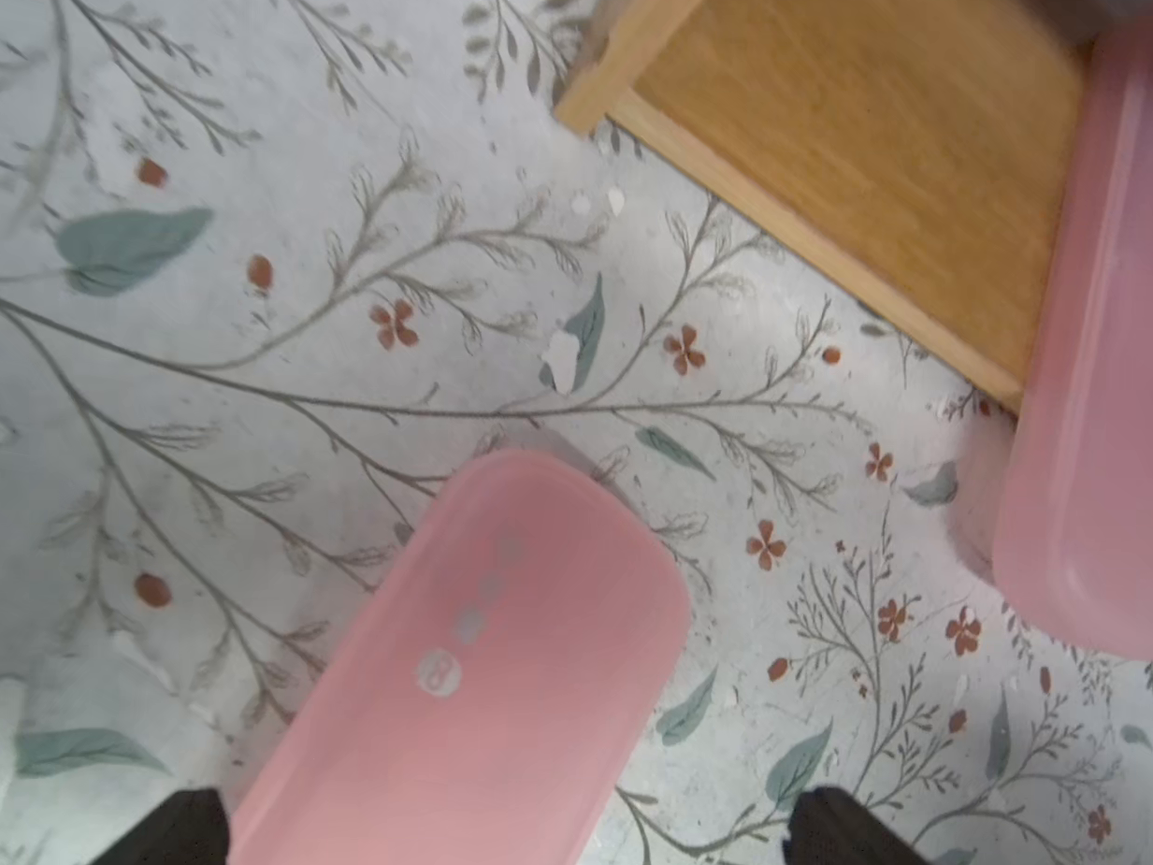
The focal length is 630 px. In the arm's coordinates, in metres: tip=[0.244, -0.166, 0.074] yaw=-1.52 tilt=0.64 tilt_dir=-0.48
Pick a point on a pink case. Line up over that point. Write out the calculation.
Pink case: at (421, 809)
Spot straight below the gripper: (438, 710)
Gap right in the image ≈ -0.004 m
Gap up in the image ≈ -0.022 m
Image right, in the arm's axes = (cos(yaw), sin(yaw)) = (cos(-1.52), sin(-1.52)) = (0.051, -0.999)
Image up, in the arm's axes = (-sin(yaw), cos(yaw)) = (0.999, 0.051)
Move = gap right × image right + gap up × image up = -0.004 × (0.051, -0.999) + (-0.022) × (0.999, 0.051) = (-0.022, 0.003) m
New position = tip + move = (0.244, -0.166) + (-0.022, 0.003) = (0.222, -0.163) m
Distance to move = √((-0.022)² + 0.003²) = 0.022 m
Lined up before the move (within 0.02 m)? 0.022 ≥ 0.02, so no
